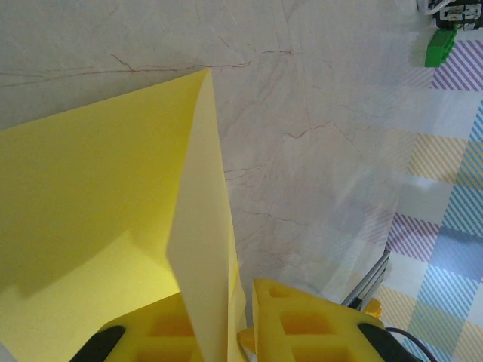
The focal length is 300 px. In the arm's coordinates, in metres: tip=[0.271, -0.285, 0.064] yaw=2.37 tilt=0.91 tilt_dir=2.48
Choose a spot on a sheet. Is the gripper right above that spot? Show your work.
Sheet: pixel (90, 210)
Going straight down, the gripper lands at: (150, 245)
Offset right in the picture ≈ -0.020 m
Offset up in the picture ≈ 0.024 m
Picture right, in the arm's axes = (cos(yaw), sin(yaw)) = (cos(2.37), sin(2.37)) = (-0.717, 0.697)
Picture up, in the arm's axes = (-sin(yaw), cos(yaw)) = (-0.697, -0.717)
Move = offset right * picture right + offset up * picture up = -0.020 * (-0.717, 0.697) + 0.024 * (-0.697, -0.717) = (-0.002, -0.031) m
Target = tip + move = (0.271, -0.285) + (-0.002, -0.031) = (0.269, -0.316) m
Length of the move = sqrt((-0.002)^2 + (-0.031)^2) = 0.031 m
Lined up (within 0.02 m)? 0.031 >= 0.02, so no
